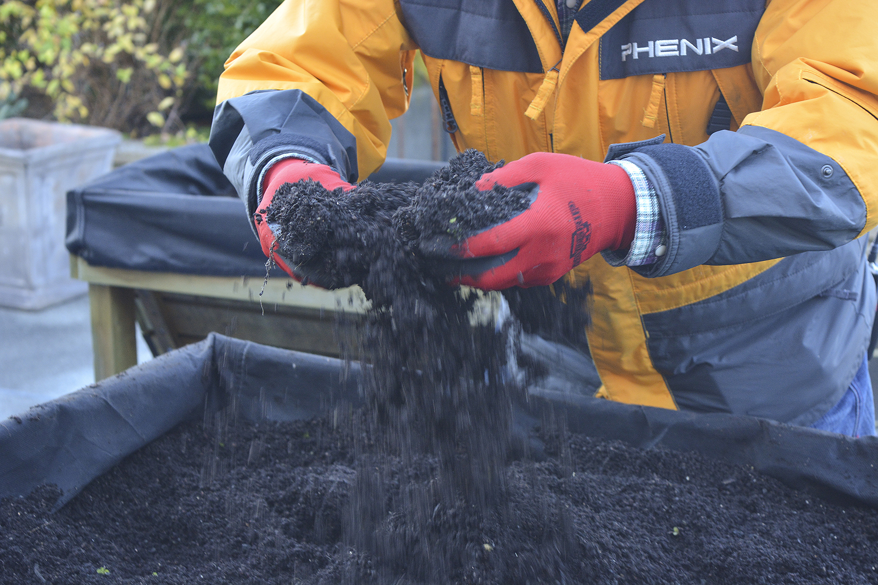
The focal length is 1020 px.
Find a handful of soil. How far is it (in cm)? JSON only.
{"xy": [387, 223], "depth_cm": 93.8}
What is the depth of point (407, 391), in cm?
96.1
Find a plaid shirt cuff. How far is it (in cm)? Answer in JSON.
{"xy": [644, 226], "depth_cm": 91.6}
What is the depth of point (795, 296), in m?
1.154
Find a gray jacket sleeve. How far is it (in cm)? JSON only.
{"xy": [745, 198], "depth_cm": 90.3}
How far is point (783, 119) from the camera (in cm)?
93.4
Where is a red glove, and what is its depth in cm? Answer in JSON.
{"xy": [550, 222], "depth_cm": 88.6}
